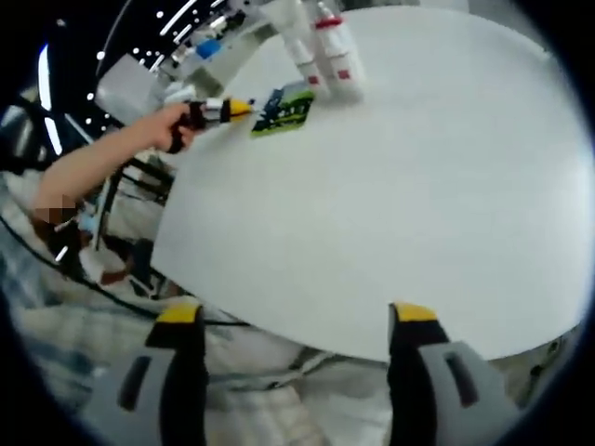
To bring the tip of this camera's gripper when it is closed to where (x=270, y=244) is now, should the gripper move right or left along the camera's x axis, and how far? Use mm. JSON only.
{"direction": "left", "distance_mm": 42}

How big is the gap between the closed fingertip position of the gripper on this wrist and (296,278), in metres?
0.07

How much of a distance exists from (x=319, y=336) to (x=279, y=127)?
0.29 m

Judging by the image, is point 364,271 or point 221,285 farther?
point 221,285

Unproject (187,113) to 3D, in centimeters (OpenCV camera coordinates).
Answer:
(-20.5, -19.9, 28.1)

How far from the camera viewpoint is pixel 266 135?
303mm

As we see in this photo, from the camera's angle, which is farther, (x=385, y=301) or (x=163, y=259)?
(x=163, y=259)

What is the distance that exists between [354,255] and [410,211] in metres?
0.07

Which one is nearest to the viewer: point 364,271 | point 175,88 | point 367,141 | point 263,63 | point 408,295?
point 408,295

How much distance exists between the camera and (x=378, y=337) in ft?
0.44

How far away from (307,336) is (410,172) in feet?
0.64

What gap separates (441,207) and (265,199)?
20.5 cm

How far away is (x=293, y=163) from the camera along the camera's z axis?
249 millimetres

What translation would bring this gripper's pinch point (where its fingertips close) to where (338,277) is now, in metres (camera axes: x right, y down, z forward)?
(0.028, -0.002, 0.045)

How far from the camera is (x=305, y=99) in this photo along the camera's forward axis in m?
0.29

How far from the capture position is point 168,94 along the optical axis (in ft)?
0.86

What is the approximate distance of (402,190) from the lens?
0.17 m

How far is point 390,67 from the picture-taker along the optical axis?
232mm

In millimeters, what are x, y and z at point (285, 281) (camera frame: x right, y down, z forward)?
(-12, 64, 197)

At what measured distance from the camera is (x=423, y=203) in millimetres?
155

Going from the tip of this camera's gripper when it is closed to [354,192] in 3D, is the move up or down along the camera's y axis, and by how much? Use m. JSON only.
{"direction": "up", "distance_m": 0.084}

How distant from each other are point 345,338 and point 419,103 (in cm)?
29.3

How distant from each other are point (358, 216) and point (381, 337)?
0.12 meters

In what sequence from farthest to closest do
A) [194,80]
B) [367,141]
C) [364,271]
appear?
1. [194,80]
2. [367,141]
3. [364,271]

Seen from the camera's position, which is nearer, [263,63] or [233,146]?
[233,146]

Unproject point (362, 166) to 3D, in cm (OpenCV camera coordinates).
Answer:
(7.1, -5.9, 20.0)

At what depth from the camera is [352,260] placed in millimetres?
172
